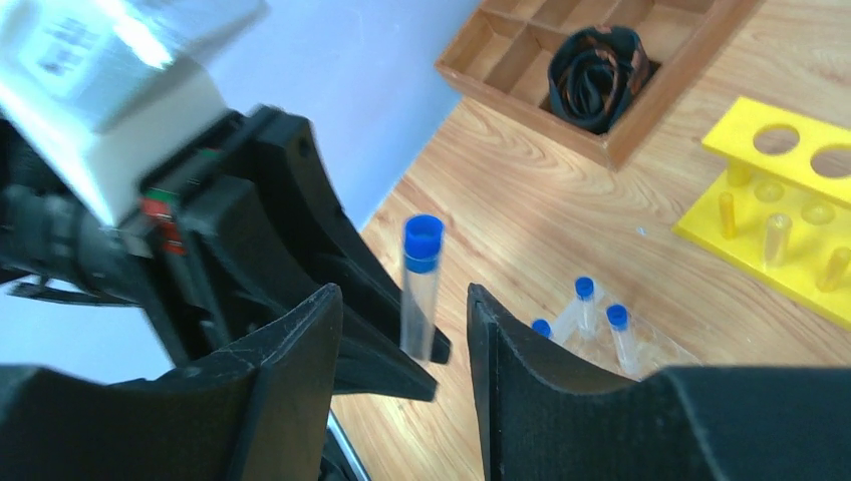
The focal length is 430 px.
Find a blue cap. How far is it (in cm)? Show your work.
Location: (423, 225)
Edge pixels: (421, 273), (424, 215)
Span in the image = √((424 - 421)² + (273 - 215)²) = 58 px
Real span ≈ 1.9 cm
Distance from the camera = focal length × real span / span in the image = 430 × 1.9 / 58 = 14.1 cm
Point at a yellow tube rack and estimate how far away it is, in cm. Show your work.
Location: (799, 258)
Edge pixels: (761, 279), (815, 119)
Span in the image = √((815 - 761)² + (279 - 119)²) = 169 px
Real span ≈ 11.4 cm
Distance from the camera = focal length × real span / span in the image = 430 × 11.4 / 169 = 29.0 cm
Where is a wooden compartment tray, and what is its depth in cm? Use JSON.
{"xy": [512, 72], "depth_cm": 49.5}
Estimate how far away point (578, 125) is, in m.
0.39
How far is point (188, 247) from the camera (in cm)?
12.2
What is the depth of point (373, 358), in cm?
16.7
